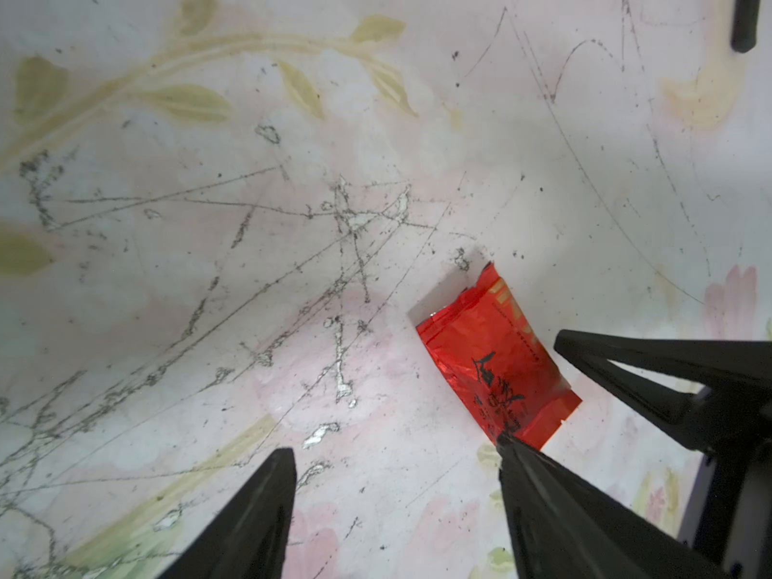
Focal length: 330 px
Q1. Could you tell me the width of the red tea bag?
A1. 5.0 centimeters

Q2. Actual length of the red tea bag, please.
A2. 8.5 centimeters

